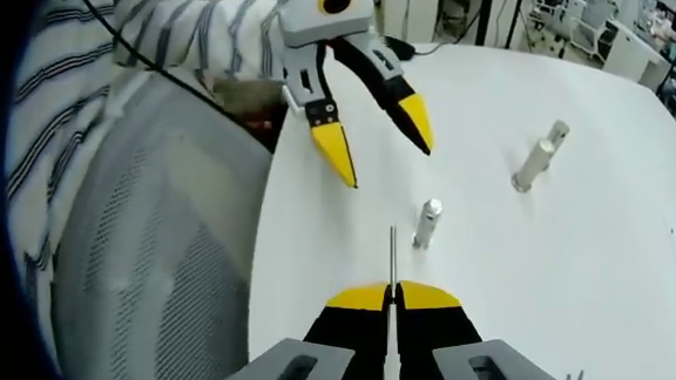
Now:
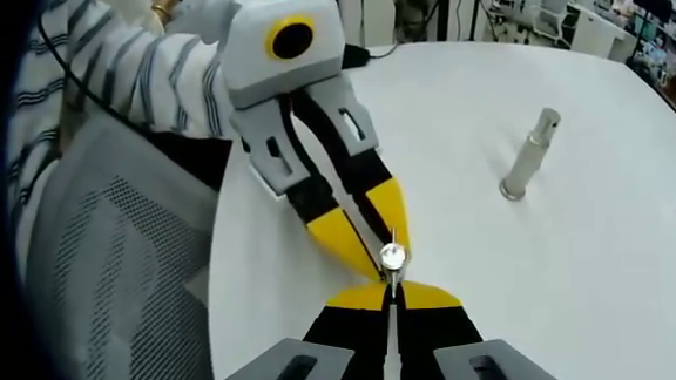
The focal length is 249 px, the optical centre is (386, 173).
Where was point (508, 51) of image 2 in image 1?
[539, 63]
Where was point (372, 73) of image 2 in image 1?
[414, 67]
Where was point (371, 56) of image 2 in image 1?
[416, 52]
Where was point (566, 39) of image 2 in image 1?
[601, 54]
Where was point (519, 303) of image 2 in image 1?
[512, 274]
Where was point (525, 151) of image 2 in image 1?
[534, 153]
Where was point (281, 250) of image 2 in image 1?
[327, 205]
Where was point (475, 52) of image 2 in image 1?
[508, 60]
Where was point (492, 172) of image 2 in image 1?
[506, 166]
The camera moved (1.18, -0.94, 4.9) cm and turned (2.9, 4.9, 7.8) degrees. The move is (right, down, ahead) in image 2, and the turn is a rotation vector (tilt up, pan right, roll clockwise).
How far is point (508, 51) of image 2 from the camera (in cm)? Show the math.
Match in image 1: (539, 63)
Lens distortion: too large to triangulate
Depth by eye ≈ 42.9 cm
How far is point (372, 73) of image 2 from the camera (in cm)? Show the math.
Match in image 1: (414, 67)
Lens distortion: too large to triangulate
Depth by eye ≈ 35.2 cm
